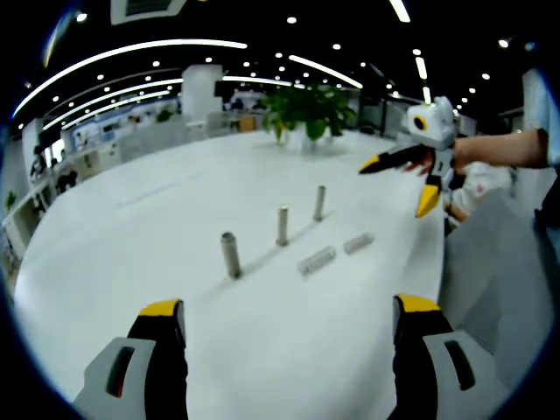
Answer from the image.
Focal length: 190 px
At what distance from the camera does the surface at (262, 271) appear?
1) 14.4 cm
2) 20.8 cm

2)

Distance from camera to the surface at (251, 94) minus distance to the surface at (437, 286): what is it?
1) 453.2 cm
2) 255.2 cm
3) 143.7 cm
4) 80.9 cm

1)

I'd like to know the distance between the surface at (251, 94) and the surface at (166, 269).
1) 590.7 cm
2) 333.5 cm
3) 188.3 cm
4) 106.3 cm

1)

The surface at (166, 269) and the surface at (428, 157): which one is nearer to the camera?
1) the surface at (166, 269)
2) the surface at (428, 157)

1)

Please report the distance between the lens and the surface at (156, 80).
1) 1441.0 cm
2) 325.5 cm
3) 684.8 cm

2)

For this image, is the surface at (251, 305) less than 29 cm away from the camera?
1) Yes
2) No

1)

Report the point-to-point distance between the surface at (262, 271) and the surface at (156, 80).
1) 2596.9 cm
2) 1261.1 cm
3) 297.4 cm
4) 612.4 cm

4)

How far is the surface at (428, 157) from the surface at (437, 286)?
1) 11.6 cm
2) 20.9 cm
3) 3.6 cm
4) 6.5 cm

2)

